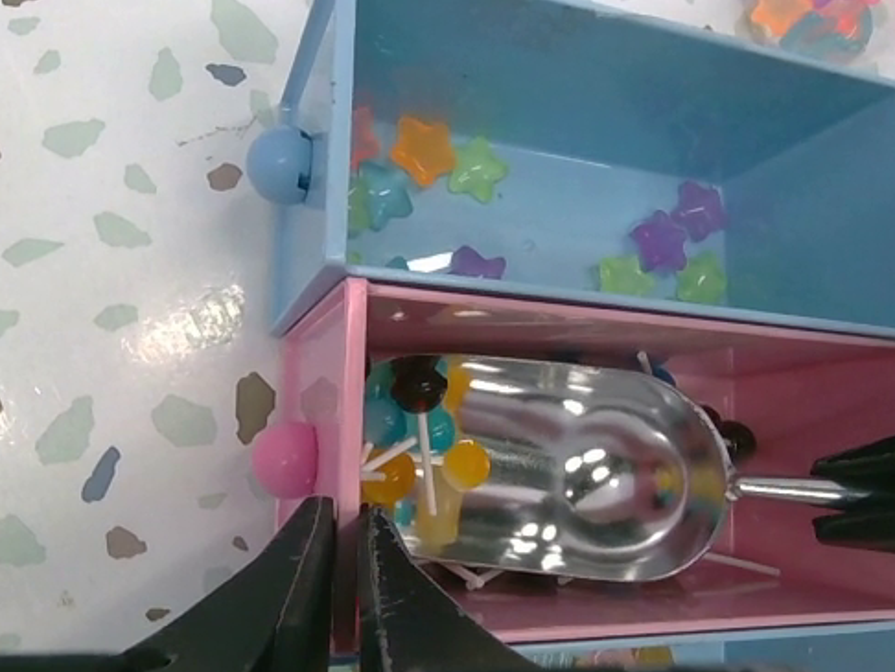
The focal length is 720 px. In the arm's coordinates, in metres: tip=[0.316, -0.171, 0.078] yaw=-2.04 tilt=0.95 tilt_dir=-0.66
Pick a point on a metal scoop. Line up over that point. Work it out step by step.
Metal scoop: pixel (614, 483)
Going straight down, the gripper lands at: (294, 496)
Offset right in the image ≈ 0.076 m
Offset up in the image ≈ 0.006 m
Image right, in the arm's axes = (cos(yaw), sin(yaw)) = (cos(-2.04), sin(-2.04)) = (-0.452, -0.892)
Image up, in the arm's axes = (-sin(yaw), cos(yaw)) = (0.892, -0.452)
Move = offset right × image right + offset up × image up = 0.076 × (-0.452, -0.892) + 0.006 × (0.892, -0.452) = (-0.029, -0.071) m
Target = tip + move = (0.316, -0.171) + (-0.029, -0.071) = (0.287, -0.242) m
Length of the move = √((-0.029)² + (-0.071)²) = 0.077 m
Lined up to begin with (within 0.02 m)? 0.077 ≥ 0.02, so no
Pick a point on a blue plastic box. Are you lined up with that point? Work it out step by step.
Blue plastic box: pixel (604, 105)
Going straight down, the gripper lands at: (294, 496)
Offset right in the image ≈ 0.083 m
Offset up in the image ≈ 0.114 m
Image right, in the arm's axes = (cos(yaw), sin(yaw)) = (cos(-2.04), sin(-2.04)) = (-0.452, -0.892)
Image up, in the arm's axes = (-sin(yaw), cos(yaw)) = (0.892, -0.452)
Move = offset right × image right + offset up × image up = 0.083 × (-0.452, -0.892) + 0.114 × (0.892, -0.452) = (0.064, -0.126) m
Target = tip + move = (0.316, -0.171) + (0.064, -0.126) = (0.380, -0.297) m
Length of the move = √(0.064² + (-0.126)²) = 0.141 m
Lined up (within 0.02 m)? 0.141 ≥ 0.02, so no
